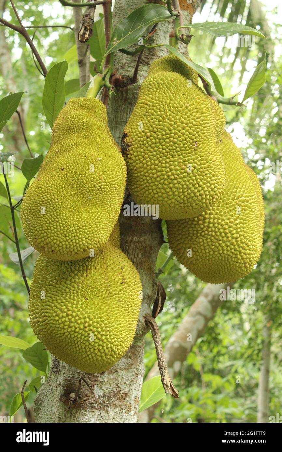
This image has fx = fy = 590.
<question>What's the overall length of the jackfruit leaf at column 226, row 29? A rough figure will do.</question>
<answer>It's about 0.2 meters long.</answer>
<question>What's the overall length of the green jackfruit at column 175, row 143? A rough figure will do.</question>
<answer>It's about 0.4 meters long.</answer>
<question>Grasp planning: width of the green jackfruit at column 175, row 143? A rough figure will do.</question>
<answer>0.2 meters wide.</answer>
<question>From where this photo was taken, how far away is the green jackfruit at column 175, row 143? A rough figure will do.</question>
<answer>It's roughly 1.3 meters from the lens.</answer>
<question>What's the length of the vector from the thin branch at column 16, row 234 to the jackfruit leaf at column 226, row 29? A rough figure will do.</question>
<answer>About 0.7 meters.</answer>
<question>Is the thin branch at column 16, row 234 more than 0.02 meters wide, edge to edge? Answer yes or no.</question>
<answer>no</answer>
